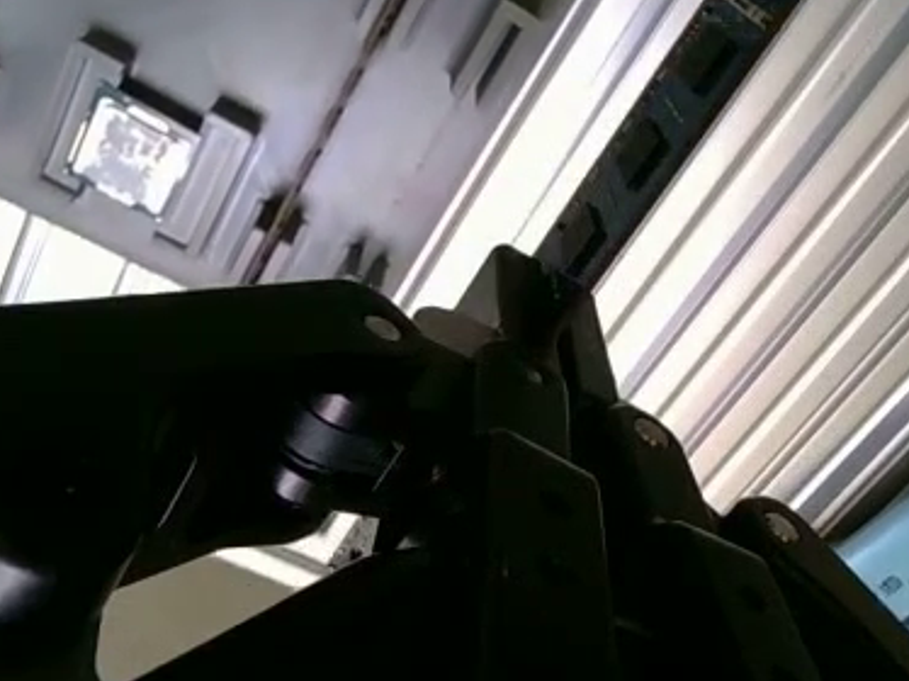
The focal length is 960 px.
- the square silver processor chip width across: 37 mm
